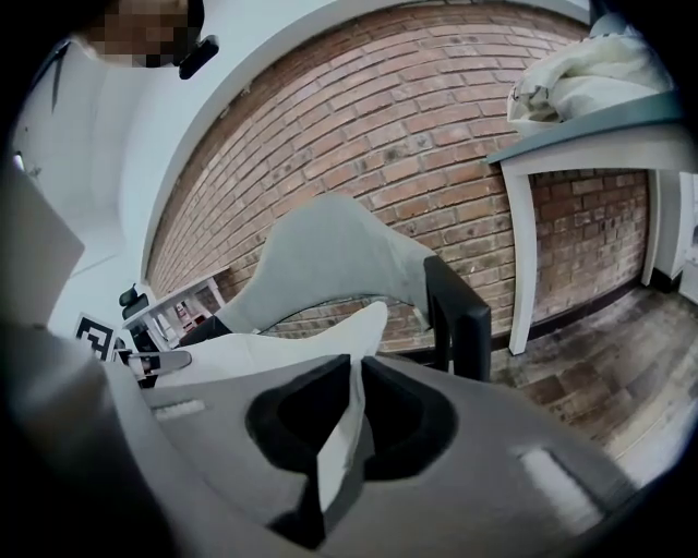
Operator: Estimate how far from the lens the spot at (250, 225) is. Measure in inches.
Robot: Looks like 25.8 in.
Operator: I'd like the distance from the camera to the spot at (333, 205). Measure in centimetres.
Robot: The camera is 35.4 cm from the spot at (333, 205).
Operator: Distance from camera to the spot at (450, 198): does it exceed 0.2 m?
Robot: Yep
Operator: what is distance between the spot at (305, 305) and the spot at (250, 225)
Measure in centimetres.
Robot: I'd say 49.9 cm.
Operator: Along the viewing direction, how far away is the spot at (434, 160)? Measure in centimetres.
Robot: The camera is 39.3 cm from the spot at (434, 160).
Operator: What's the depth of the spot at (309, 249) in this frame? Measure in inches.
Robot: 15.5 in or so.
